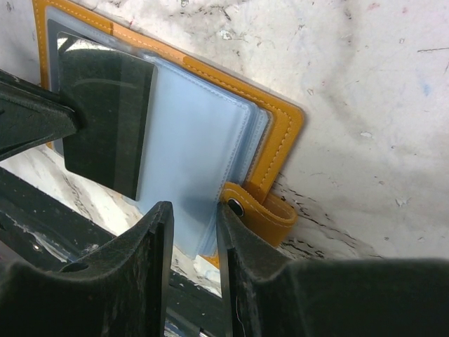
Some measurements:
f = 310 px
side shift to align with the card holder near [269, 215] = 3.4 centimetres right.
